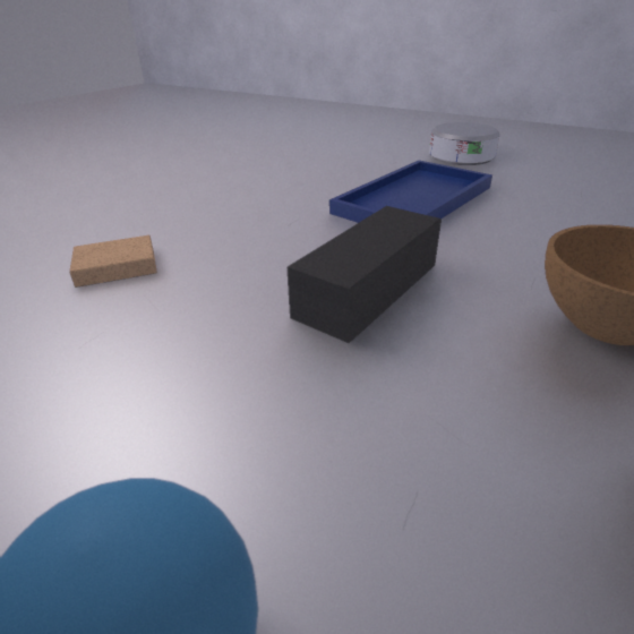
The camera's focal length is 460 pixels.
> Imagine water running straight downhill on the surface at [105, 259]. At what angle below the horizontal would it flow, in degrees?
approximately 1 deg
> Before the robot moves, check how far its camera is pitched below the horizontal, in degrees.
approximately 35 deg
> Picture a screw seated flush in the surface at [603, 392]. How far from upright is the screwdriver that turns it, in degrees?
approximately 0 deg
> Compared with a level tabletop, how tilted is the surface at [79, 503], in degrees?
approximately 26 deg
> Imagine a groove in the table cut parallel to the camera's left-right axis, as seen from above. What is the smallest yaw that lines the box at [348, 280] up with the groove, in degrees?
approximately 53 deg
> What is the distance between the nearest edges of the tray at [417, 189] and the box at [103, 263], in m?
approximately 0.170 m
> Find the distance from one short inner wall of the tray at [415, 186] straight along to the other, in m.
approximately 0.157 m
